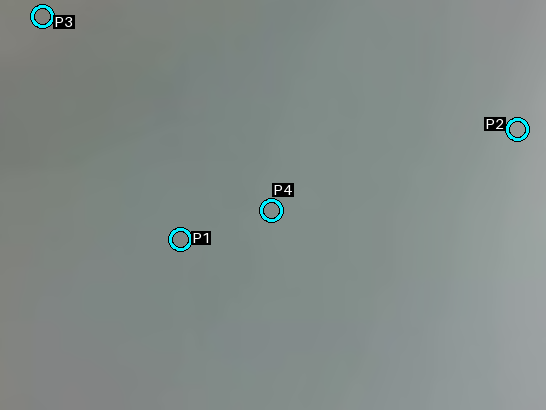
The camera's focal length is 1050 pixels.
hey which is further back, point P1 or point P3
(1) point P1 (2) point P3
2
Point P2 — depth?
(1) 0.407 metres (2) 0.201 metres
1
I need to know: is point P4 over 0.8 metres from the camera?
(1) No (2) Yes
1
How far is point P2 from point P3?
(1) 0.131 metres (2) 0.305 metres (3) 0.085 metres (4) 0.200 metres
4
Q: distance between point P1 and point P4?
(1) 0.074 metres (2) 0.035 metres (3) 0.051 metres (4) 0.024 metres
2
